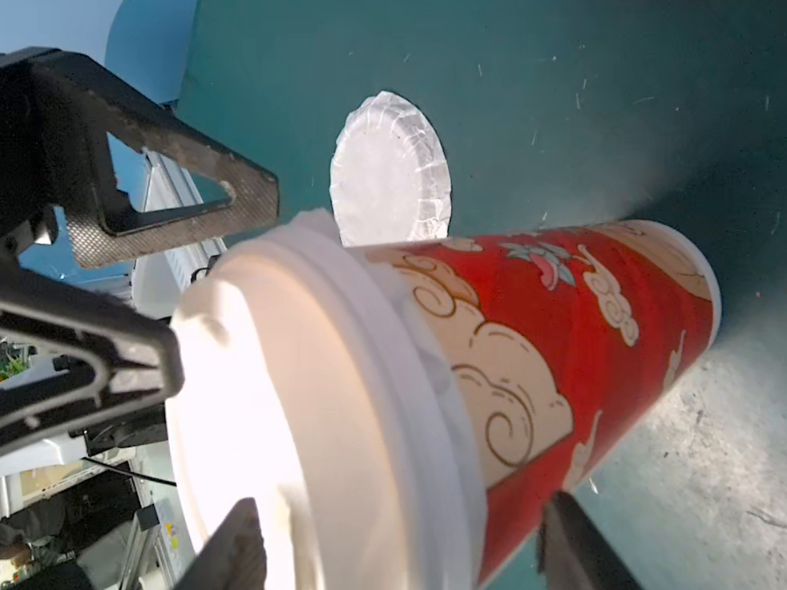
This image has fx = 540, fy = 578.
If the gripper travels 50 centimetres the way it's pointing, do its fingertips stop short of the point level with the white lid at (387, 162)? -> No.
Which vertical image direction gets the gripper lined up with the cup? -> Up.
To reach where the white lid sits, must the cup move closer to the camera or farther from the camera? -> Farther.
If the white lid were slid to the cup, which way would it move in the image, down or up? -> Down.
